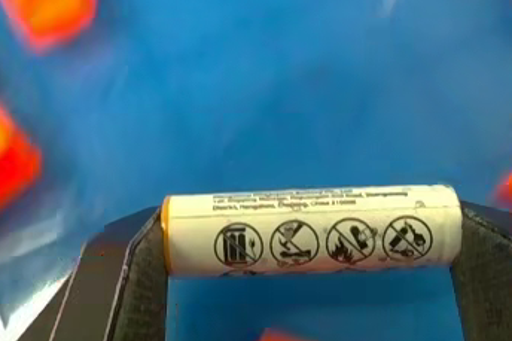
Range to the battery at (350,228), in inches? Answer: 3.7 in
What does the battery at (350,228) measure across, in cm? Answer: 1.3 cm
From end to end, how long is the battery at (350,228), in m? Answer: 0.048 m
